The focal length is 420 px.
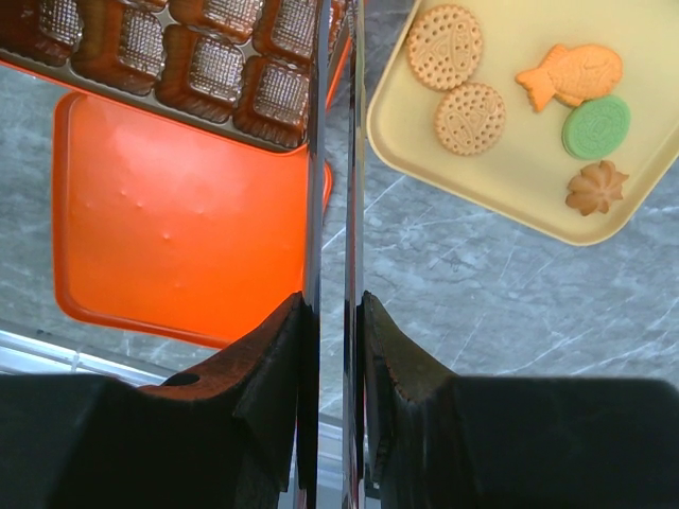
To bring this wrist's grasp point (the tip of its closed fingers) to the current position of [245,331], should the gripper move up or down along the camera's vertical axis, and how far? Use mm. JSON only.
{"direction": "down", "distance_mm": 50}

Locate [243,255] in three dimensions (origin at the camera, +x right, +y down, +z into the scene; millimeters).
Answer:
(-81, 2, 327)

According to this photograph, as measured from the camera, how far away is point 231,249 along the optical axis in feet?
1.062

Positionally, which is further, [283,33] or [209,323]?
[209,323]

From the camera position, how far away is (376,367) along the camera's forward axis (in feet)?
0.279

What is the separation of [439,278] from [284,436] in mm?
262

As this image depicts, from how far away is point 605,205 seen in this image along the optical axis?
31.1cm

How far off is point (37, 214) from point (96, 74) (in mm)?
143

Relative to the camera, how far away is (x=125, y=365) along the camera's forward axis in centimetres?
37.0

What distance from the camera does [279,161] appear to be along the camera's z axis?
0.294m

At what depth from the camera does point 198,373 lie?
79mm

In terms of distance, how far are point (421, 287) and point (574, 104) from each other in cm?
17.5

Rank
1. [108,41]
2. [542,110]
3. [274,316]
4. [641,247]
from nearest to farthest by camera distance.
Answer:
[274,316]
[108,41]
[542,110]
[641,247]

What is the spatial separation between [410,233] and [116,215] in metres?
0.222

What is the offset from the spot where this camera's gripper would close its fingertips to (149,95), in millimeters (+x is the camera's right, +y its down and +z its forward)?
(-101, -103, 74)

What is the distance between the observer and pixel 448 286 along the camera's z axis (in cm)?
35.4

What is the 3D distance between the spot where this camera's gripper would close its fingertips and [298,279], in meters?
0.191

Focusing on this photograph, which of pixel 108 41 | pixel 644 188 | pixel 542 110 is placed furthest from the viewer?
pixel 644 188

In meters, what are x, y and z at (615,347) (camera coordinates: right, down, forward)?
(0.259, 0.091, 0.398)

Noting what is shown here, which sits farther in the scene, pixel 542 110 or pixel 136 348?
pixel 136 348

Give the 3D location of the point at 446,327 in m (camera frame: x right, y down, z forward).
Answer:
(0.088, 0.067, 0.373)

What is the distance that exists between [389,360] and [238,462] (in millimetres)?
36

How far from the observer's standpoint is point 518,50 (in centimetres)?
27.0

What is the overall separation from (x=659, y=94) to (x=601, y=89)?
5.6 centimetres

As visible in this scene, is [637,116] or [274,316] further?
[637,116]

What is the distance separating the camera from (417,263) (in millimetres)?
341

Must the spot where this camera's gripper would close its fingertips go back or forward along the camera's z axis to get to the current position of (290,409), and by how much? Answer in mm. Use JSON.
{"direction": "back", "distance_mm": 36}
